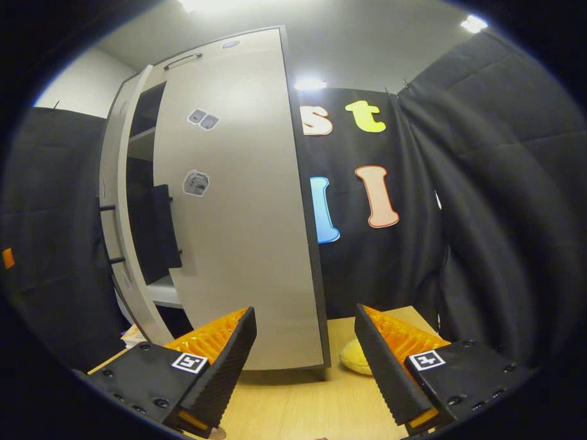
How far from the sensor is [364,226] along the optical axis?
31.35 inches

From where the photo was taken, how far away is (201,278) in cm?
29.1

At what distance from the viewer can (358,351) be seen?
40.8 centimetres

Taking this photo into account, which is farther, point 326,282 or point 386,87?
point 386,87

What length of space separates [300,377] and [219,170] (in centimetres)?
62.2

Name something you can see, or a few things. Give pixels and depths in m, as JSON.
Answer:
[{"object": "white shelf", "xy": [164, 292], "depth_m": 0.469}]

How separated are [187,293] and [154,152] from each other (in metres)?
0.27

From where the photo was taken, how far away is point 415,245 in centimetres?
81.3

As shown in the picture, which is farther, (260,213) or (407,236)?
(407,236)

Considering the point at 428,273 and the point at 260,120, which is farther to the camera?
the point at 428,273

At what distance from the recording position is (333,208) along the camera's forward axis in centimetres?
79.0

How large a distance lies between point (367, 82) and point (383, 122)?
58.6cm

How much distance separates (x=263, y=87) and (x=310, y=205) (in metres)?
0.25

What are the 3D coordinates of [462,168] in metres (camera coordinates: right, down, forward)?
(0.708, -0.254, 0.610)

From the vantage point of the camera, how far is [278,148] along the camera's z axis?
0.977ft

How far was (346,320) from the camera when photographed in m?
0.71

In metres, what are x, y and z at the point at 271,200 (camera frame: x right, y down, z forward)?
(-0.034, -0.033, 0.302)

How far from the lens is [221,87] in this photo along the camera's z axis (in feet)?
0.88
